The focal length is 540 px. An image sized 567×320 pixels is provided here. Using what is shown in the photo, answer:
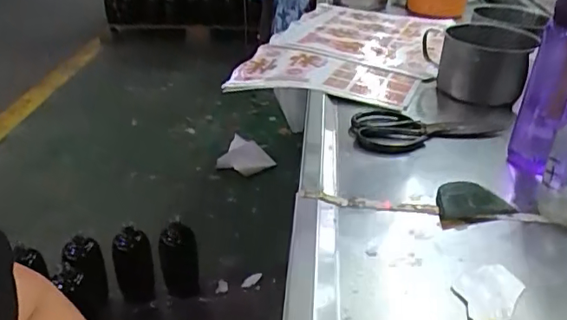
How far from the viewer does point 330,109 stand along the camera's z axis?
787mm

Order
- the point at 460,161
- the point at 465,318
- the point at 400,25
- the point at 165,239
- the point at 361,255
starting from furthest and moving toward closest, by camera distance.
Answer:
the point at 165,239 > the point at 400,25 > the point at 460,161 > the point at 361,255 > the point at 465,318

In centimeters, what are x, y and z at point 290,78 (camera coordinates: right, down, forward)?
(1.0, -12.0, 79.2)

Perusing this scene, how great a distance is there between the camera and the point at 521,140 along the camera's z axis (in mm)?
616

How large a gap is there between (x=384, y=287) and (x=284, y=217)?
0.95m

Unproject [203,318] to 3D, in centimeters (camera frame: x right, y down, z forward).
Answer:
(-17.6, 34.7, 116.6)

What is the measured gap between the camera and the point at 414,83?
0.80m

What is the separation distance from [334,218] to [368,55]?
1.416 feet

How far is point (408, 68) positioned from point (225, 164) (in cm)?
105.1

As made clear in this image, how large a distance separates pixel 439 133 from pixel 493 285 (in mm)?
251

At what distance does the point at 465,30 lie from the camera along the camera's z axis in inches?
31.10

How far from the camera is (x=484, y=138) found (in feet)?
2.20

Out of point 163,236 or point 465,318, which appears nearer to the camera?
point 465,318

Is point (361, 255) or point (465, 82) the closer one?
point (361, 255)

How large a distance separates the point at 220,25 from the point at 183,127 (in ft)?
1.69

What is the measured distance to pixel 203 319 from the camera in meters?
1.16

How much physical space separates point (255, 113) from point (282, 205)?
502mm

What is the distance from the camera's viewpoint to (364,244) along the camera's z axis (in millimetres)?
507

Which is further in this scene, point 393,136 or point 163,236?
point 163,236

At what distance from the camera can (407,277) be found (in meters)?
0.47

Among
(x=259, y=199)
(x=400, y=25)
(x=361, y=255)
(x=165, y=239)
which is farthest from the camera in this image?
(x=259, y=199)

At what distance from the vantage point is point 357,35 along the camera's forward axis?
0.93 m

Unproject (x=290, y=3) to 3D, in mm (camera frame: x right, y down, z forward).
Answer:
(15, -322, 1104)
